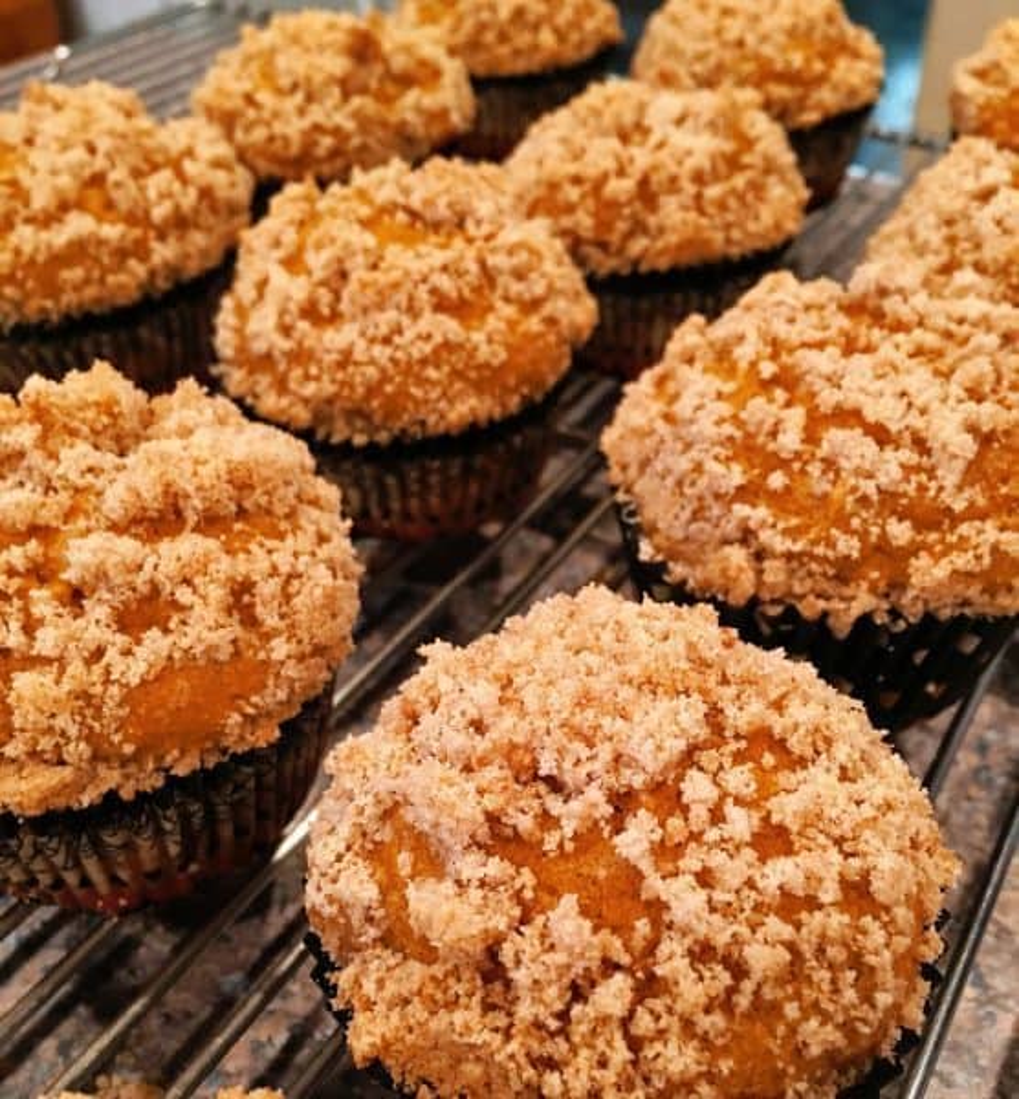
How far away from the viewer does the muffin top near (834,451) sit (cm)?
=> 36.4 centimetres
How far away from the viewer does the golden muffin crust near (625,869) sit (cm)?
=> 30.1 centimetres
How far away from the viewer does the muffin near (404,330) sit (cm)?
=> 41.2 centimetres
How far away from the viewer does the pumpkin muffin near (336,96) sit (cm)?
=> 51.9 centimetres
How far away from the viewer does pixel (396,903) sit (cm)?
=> 30.6 centimetres
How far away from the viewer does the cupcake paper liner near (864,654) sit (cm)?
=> 36.8 centimetres
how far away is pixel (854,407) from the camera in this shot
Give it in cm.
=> 36.7 centimetres
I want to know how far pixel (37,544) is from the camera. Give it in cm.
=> 34.5 centimetres
